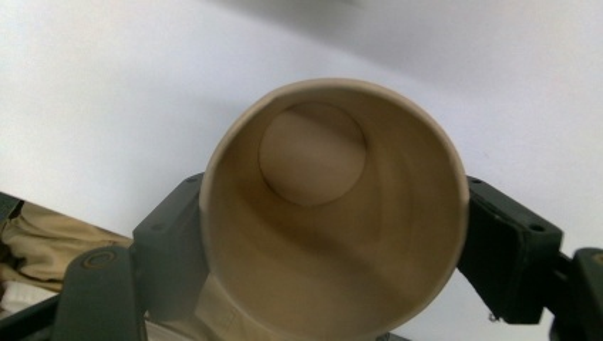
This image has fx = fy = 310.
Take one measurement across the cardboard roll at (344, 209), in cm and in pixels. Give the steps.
Physical span: about 6.1 cm
Opposite edges: (201, 209), (465, 209)
Span in pixels = 465 - 201 = 264 px
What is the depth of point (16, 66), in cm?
22.2
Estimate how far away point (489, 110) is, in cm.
23.4
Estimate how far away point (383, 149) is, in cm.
11.2
